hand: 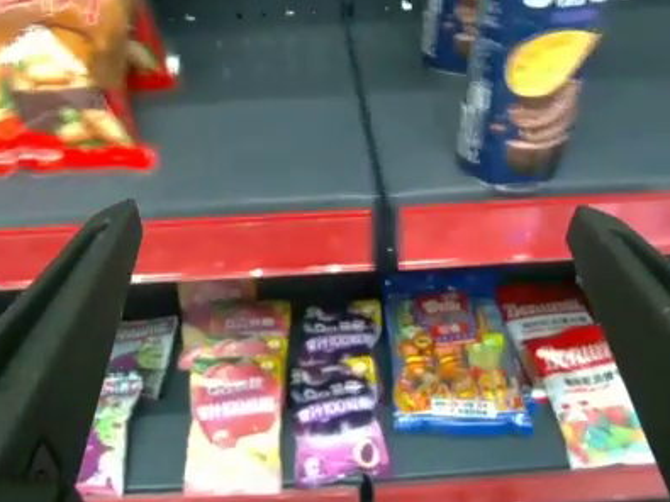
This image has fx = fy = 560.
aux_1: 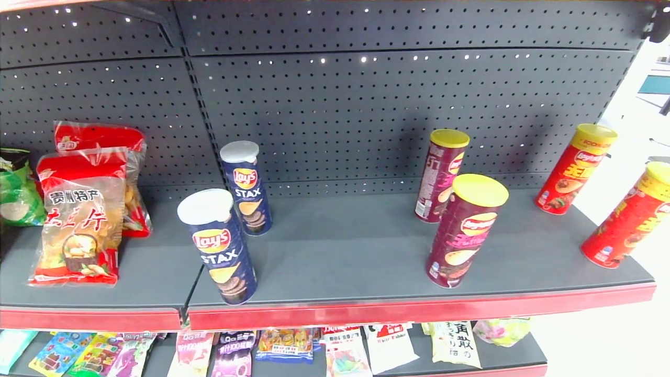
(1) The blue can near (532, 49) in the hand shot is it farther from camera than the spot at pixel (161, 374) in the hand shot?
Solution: Nope.
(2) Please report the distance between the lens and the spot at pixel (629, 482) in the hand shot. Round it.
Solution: Around 65 centimeters.
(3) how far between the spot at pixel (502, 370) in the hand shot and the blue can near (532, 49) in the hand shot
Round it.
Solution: Around 49 centimeters.
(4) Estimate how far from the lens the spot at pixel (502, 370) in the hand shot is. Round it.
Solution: Around 69 centimeters.
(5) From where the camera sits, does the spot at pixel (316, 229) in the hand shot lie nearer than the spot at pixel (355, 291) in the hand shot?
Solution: Yep.
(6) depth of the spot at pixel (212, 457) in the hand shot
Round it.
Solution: Around 63 centimeters.
